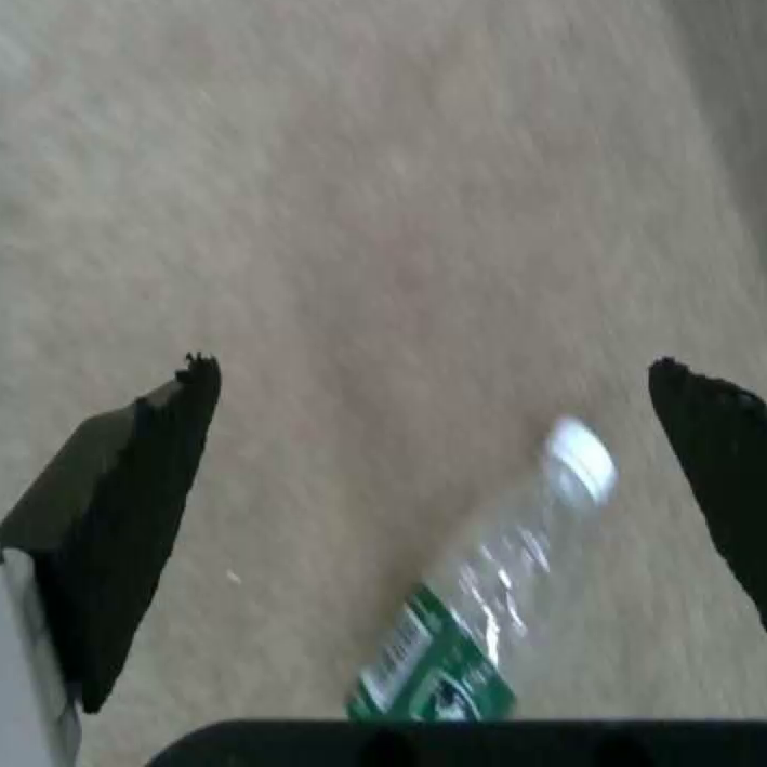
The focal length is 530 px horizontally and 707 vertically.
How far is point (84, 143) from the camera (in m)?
0.290
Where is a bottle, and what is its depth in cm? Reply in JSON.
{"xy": [457, 651], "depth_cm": 22.7}
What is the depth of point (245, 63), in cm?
29.2
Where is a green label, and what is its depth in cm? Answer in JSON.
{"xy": [432, 673], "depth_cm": 22.4}
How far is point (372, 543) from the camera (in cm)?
27.6
